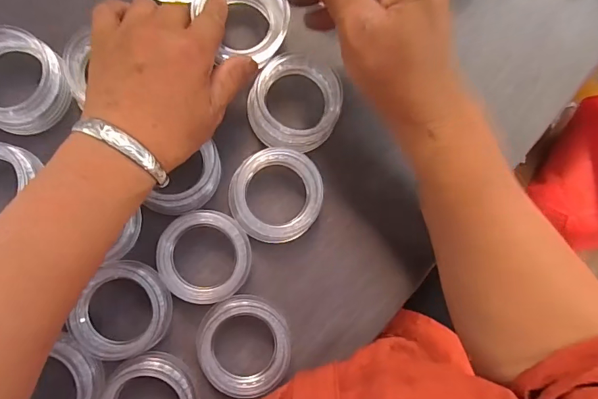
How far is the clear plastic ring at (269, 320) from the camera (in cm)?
30.7
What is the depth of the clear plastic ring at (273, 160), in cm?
31.1
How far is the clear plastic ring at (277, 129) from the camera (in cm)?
31.9
